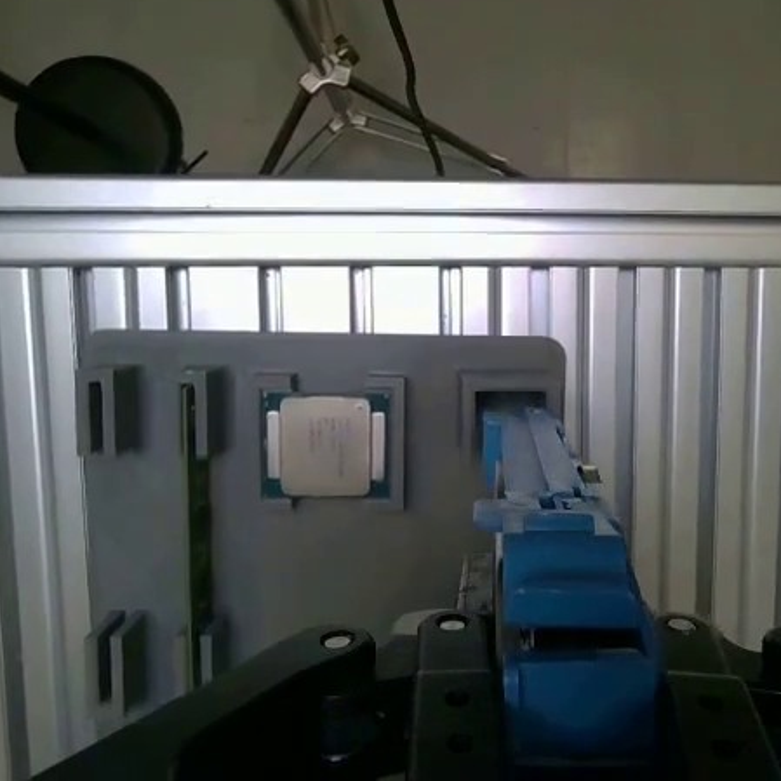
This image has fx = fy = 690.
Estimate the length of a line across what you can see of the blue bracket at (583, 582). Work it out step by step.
Actual size ≈ 2.2 cm
Edge pixels: (502, 595), (631, 575)
Apparent size = √((631 - 502)² + (595 - 575)²) = 131 px
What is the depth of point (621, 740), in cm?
9.9
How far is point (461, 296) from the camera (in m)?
0.317
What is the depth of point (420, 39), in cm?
111.9
